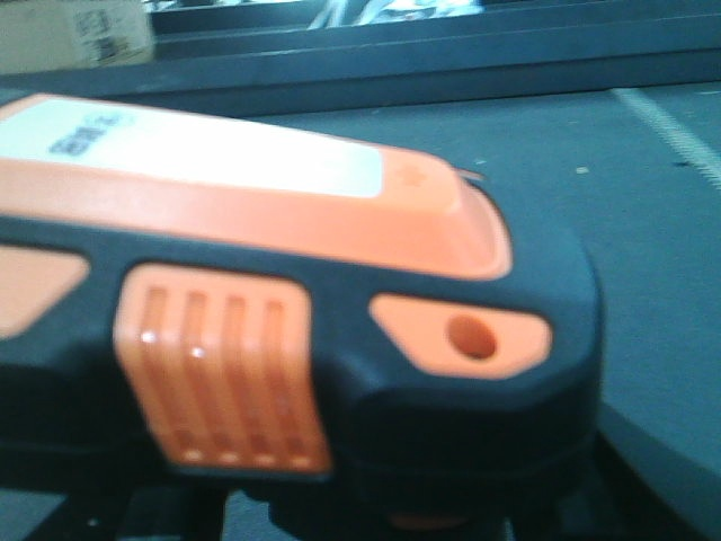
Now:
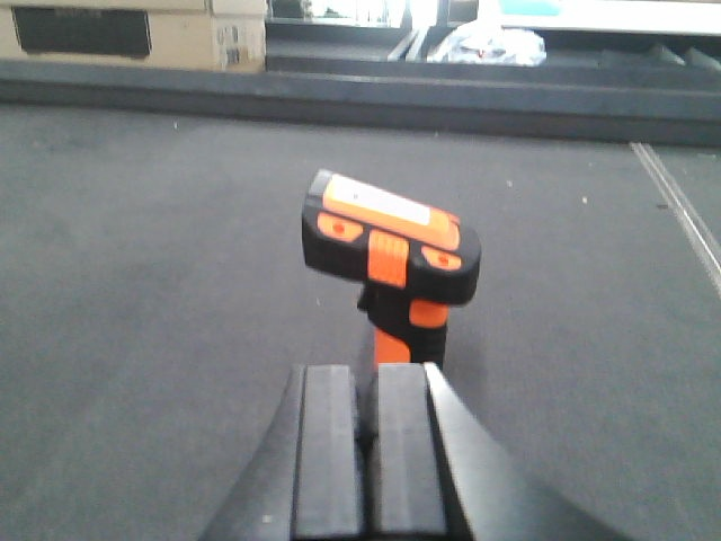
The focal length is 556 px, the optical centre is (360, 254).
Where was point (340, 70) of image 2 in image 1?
[248, 50]
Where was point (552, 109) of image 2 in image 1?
[513, 61]
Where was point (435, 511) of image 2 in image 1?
out of view
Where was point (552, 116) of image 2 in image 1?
[514, 69]
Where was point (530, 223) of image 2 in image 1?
hidden
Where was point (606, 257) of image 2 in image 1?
[637, 248]
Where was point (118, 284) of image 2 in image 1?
out of view
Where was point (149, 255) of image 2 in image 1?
out of view
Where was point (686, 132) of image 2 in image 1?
[677, 67]
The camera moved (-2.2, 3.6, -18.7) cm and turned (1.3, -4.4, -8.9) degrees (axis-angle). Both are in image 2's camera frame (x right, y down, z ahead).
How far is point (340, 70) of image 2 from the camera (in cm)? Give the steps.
Same point in image 1: (248, 50)
Lens distortion: small
Corrected for the turn = (248, 50) rotated by (-1.3, 4.4, 8.9) degrees = (324, 55)
Disparity in x = 324 - 340 = -16 px
Pixels from centre = 324 - 360 = -36 px
Depth = (focal length * move right - pixels from centre * move ahead) / disparity = (556 * (-2.2) - (-36) * (-18.7)) / (-16) = (-1223.2 - 673.2) / (-16) = -1896.4 / (-16) = 118.5 cm
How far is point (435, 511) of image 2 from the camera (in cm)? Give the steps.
Same point in image 1: out of view, so can't triangulate
Depth ≈ 7.8 cm
